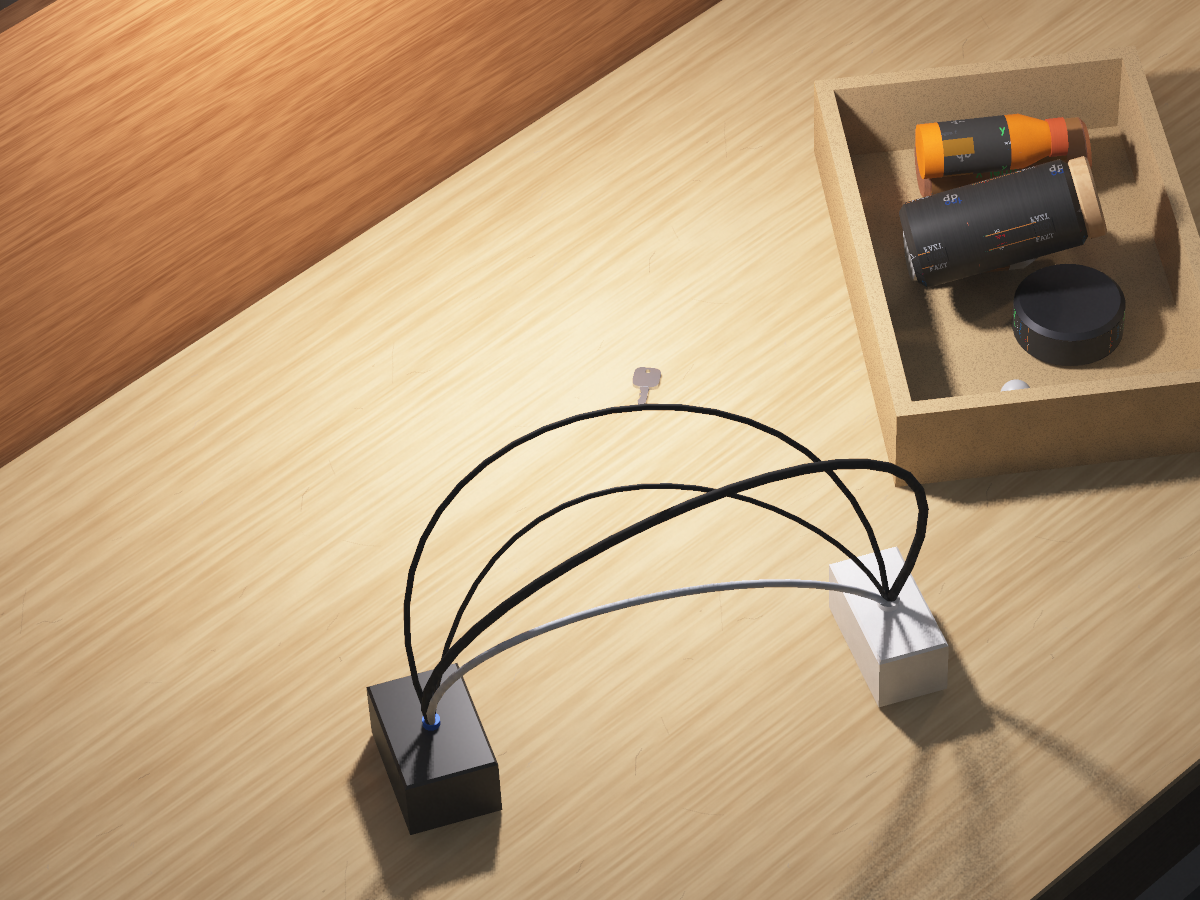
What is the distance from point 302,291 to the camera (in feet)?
10.421

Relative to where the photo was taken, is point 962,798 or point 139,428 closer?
point 962,798

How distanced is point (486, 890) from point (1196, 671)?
533 mm

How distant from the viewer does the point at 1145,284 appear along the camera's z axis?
314.1 centimetres

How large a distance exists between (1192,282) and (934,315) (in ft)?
0.671

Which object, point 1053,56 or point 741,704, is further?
point 1053,56

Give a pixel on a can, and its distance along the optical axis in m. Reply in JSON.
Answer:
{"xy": [1068, 314], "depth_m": 3.071}

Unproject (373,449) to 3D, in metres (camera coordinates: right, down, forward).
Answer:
(-0.171, 0.000, 3.053)

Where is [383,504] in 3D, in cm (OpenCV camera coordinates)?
(-16.2, 4.1, 301.2)

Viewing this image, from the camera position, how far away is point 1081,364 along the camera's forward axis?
121.08 inches

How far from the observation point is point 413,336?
3.136 m

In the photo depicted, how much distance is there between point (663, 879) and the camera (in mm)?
2756

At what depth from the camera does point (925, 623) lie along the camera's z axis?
2.843m

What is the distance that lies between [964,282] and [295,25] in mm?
559

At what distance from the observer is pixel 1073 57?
126.86 inches

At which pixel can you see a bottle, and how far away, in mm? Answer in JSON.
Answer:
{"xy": [987, 144], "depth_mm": 3139}

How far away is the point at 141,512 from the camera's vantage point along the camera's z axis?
3.016 m

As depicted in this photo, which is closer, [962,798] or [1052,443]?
[962,798]

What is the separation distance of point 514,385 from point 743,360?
0.177m
